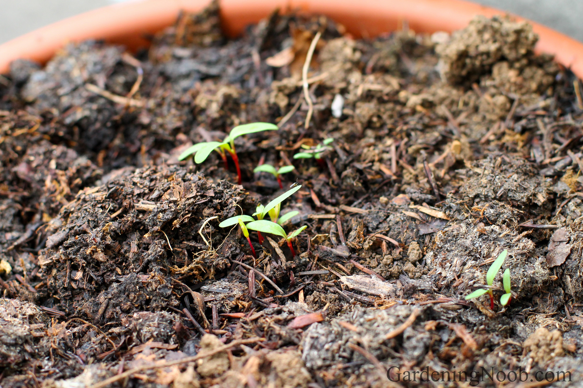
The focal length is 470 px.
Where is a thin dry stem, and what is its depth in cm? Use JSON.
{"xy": [306, 77], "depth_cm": 21.9}
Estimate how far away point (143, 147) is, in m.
0.216
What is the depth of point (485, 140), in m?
0.200
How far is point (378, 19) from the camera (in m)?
0.247
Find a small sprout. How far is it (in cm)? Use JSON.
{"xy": [226, 145], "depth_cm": 18.0}
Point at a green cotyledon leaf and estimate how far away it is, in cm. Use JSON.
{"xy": [267, 227], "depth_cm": 15.9}
